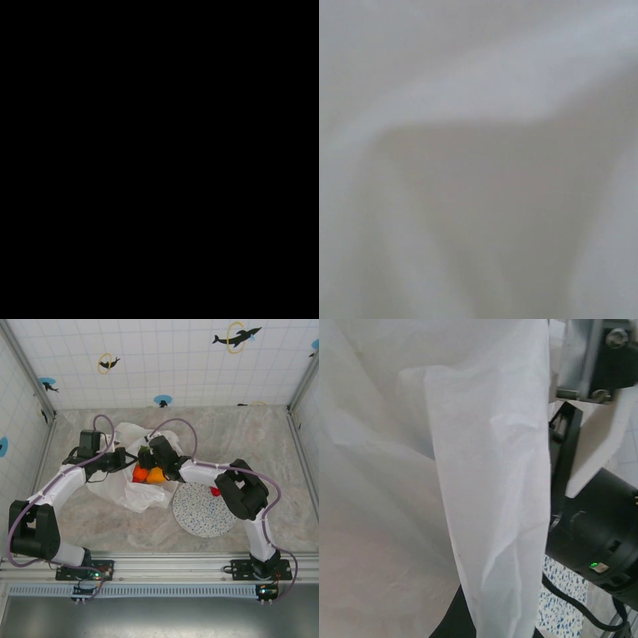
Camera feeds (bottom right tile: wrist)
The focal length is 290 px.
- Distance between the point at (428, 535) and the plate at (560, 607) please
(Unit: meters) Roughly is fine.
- 0.25 meters
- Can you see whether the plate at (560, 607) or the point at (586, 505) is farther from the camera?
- the plate at (560, 607)
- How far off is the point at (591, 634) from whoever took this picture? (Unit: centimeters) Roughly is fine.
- 48 centimeters
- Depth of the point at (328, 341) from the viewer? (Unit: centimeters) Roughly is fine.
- 23 centimeters
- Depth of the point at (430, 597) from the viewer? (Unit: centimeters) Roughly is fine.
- 27 centimeters
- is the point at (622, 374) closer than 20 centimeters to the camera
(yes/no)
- yes
